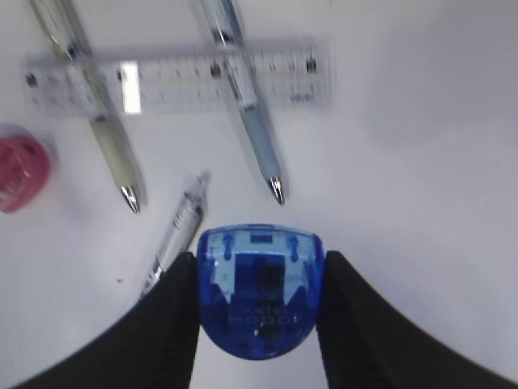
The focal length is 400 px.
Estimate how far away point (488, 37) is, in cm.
20.8
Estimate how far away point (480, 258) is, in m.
0.233
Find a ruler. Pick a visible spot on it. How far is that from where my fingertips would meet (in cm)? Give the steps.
Where the fingertips would meet: at (256, 262), depth ≈ 12.1 cm
Ruler: at (167, 80), depth ≈ 21.7 cm
Forward = object depth − fingertip depth = 21.7 − 12.1 = 9.6 cm
Right of the fingertips ≈ -4.9 cm
Down from the fingertips ≈ -7.9 cm
Total distance = √(forward² + right² + down²) = √(9.6² + (-4.9)² + (-7.9)²) = 13.4 cm
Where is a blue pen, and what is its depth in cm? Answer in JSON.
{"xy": [220, 14], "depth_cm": 20.6}
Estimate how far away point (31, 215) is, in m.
0.247
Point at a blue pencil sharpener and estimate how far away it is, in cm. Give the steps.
Location: (261, 271)
Edges: (261, 224), (261, 359)
Span in pixels = 359 − 224 = 135 px
Real span ≈ 4.0 cm
Distance from the camera = focal length × real span / span in pixels = 400 × 4.0 / 135 = 11.9 cm
